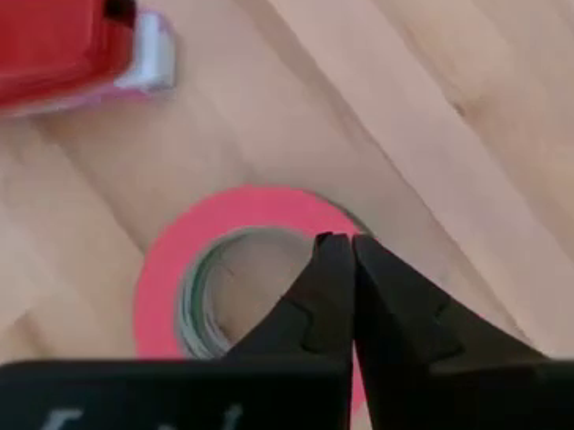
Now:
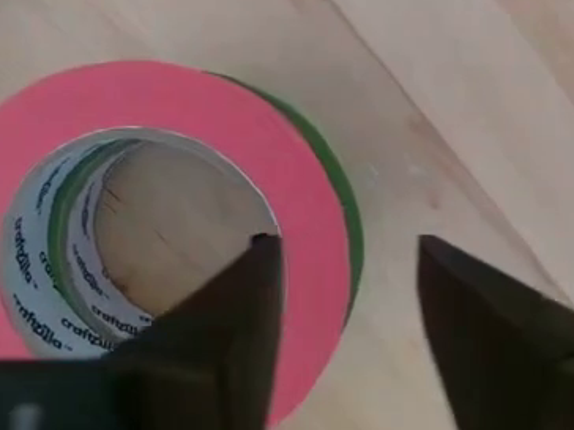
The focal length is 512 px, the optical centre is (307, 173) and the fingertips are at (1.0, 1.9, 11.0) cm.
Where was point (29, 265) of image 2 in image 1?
[185, 315]
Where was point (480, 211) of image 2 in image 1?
[473, 285]
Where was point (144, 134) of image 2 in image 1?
[254, 230]
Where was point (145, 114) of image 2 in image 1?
[259, 218]
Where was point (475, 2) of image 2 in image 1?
[471, 149]
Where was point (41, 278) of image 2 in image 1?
[190, 323]
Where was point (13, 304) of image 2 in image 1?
[180, 337]
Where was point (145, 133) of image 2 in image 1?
[255, 229]
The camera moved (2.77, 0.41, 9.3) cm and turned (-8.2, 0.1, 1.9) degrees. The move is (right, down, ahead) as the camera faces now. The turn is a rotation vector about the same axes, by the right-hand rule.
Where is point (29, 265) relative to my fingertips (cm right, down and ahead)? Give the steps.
Match in image 1: (185, 315)
Lens distortion: small
Without the rotation = (185, 315) rotated by (8.2, -0.1, -1.9) degrees = (191, 242)
Shift in x = 191 − 29 = 162 px
Pixels from centre = 191 − 307 = -116 px
Depth = (focal length × move right − pixels from centre × move ahead) / shift = (512 × 2.77 − (-116) × 9.3) / 162 = (1418.24 − (-1078.8)) / 162 = 2497.04 / 162 = 15.4 cm
Right of the camera = (x − centre x) × depth / focal length = (29 − 307) × 15.4 / 512 = -8.4 cm
Down from the camera = (y − centre y) × depth / focal length = (265 − 173) × 15.4 / 512 = 2.8 cm
Offset = (right, down, depth) − fingertips = (-8.4, 2.8, 15.4) − (1.0, 1.9, 11.0) = (-9.4, 0.9, 4.4) cm
Would the fingertips close on that exact spot? no
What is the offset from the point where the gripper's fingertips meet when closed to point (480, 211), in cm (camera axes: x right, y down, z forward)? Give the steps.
Match in image 1: (473, 285)
Lens distortion: small
Without the rotation = (473, 285) rotated by (8.2, -0.1, -1.9) degrees = (471, 205)
Shift in x = 471 − 480 = -9 px, too small to triangulate
Depth ≈ 18.8 cm
Right of the camera = (x − centre x) × depth / focal length = (480 − 307) × 18.8 / 512 = 6.4 cm
Down from the camera = (y − centre y) × depth / focal length = (211 − 173) × 18.8 / 512 = 1.4 cm
Offset = (right, down, depth) − fingertips = (6.4, 1.4, 18.8) − (1.0, 1.9, 11.0) = (5.4, -0.5, 7.8) cm
Would the fingertips close on that exact spot? no
